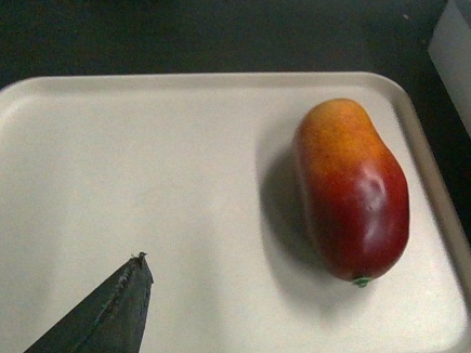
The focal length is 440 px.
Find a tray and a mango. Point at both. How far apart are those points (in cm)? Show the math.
Tray: pixel (93, 179), depth ≈ 27.8 cm
Mango: pixel (350, 190), depth ≈ 22.1 cm
Gap across the image ≈ 15.6 cm
Depth gap = 27.8 - 22.1 = 5.7 cm
Straight-line distance = √(gap across the image² + depth gap²) = √(15.6² + 5.7²) = 16.6 cm
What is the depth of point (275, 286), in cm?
24.4
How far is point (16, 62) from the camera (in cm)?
33.9
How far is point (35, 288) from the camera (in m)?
0.233
